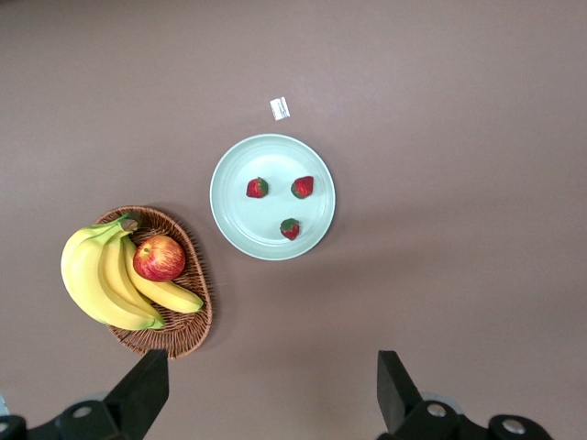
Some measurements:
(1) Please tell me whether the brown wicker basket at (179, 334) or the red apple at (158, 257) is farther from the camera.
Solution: The brown wicker basket sits farther back.
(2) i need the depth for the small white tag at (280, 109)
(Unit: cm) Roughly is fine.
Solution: Somewhere near 55 centimetres.
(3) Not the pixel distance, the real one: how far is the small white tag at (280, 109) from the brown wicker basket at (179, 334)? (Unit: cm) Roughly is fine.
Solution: Straight line: 43 centimetres.
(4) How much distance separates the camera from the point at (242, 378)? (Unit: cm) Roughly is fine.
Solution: Maybe 66 centimetres.
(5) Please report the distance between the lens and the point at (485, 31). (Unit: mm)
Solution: It's roughly 491 millimetres from the lens.
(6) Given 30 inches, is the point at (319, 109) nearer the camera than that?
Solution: Yes.
